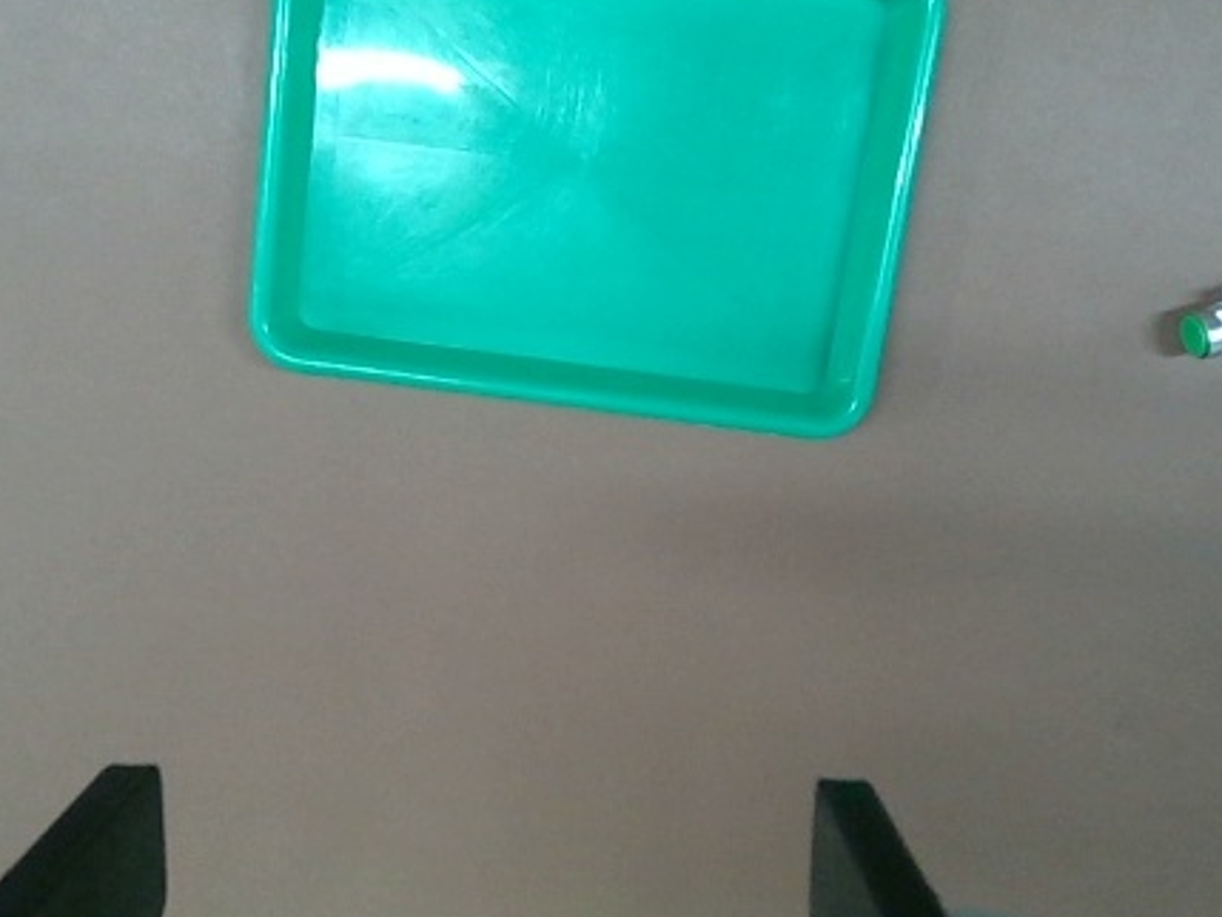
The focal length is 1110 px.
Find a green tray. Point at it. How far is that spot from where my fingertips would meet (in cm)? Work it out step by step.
Where the fingertips would meet: pixel (489, 842), depth ≈ 16.4 cm
Green tray: pixel (591, 155), depth ≈ 59.2 cm
Forward = object depth − fingertip depth = 59.2 − 16.4 = 42.8 cm
Right of the fingertips ≈ 2.8 cm
Down from the fingertips ≈ -20.7 cm
Straight-line distance = √(forward² + right² + down²) = √(42.8² + 2.8² + (-20.7)²) = 47.6 cm
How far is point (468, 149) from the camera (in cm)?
59.2
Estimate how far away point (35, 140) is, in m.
0.591
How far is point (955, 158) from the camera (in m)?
0.593
